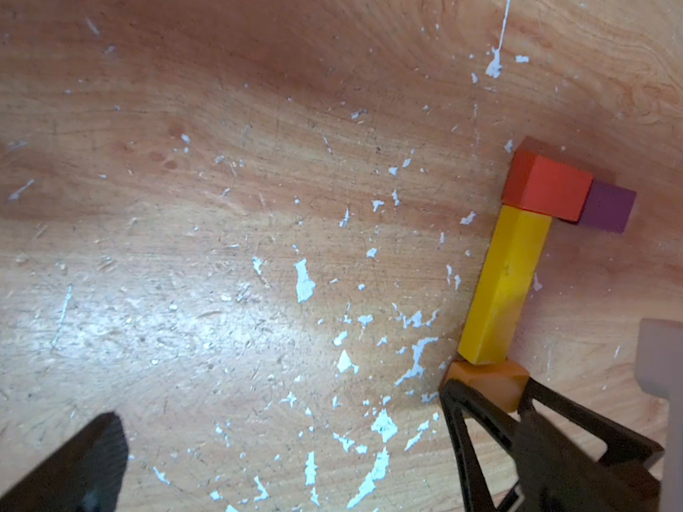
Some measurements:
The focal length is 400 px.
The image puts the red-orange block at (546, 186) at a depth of 229mm.
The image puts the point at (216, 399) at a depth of 180mm.
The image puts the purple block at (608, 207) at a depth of 270mm.
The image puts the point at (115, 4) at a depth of 112mm.
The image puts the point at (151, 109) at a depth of 127mm.
